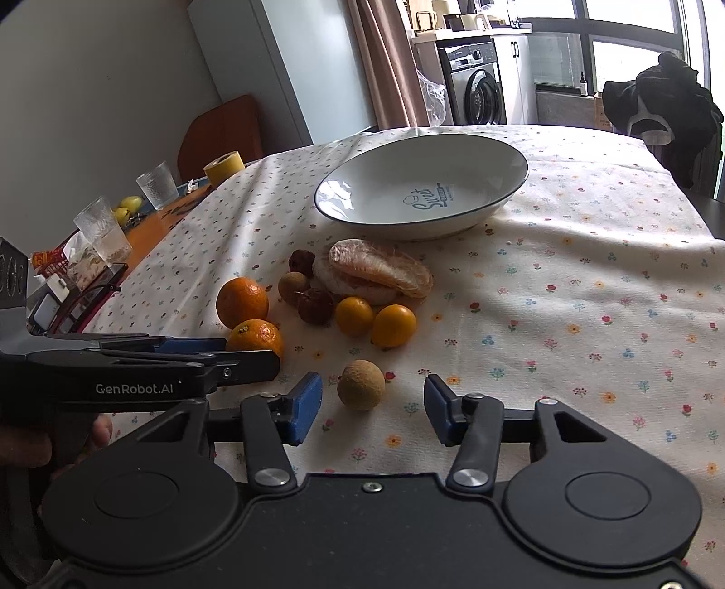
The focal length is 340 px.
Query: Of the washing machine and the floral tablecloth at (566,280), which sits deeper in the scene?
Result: The washing machine.
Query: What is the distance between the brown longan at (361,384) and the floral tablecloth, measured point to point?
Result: About 15.6cm.
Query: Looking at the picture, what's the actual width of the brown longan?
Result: About 2.5cm.
